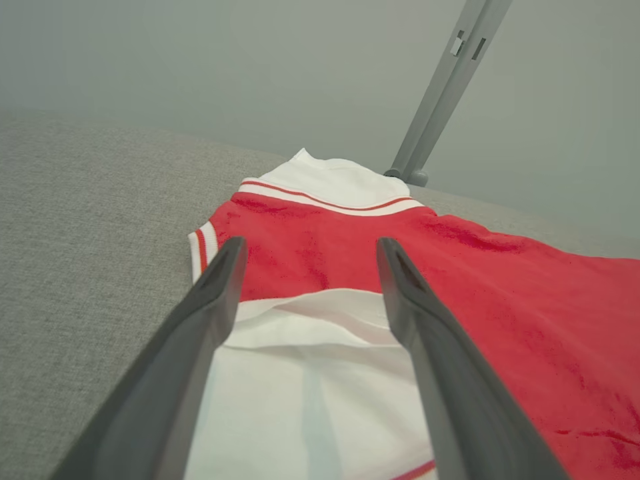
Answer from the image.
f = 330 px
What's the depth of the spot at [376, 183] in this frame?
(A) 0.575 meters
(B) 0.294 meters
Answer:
(B)
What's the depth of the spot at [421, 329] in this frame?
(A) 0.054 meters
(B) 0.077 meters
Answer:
(B)
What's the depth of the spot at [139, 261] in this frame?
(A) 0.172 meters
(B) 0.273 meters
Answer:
(A)
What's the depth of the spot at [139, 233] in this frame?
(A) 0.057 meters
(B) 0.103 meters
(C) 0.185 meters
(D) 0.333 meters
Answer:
(C)
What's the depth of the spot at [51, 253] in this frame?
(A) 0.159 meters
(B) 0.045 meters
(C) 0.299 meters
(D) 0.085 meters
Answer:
(A)
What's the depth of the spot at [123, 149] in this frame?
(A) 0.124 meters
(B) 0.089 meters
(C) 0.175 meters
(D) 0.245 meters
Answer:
(D)
